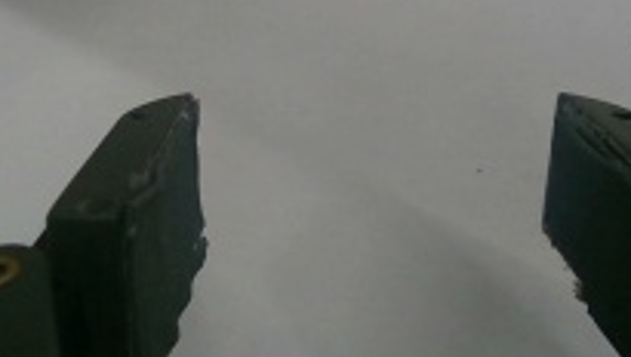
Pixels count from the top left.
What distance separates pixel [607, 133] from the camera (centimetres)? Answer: Its depth is about 8.4 centimetres.
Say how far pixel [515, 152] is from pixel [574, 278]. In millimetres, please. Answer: Somewhere around 28 millimetres.
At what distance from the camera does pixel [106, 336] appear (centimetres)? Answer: That's 7.1 centimetres.
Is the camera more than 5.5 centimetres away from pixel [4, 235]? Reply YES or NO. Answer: YES.
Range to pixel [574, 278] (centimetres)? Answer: 12.3 centimetres from the camera.
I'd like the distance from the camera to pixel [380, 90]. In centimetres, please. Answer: Roughly 14.7 centimetres.
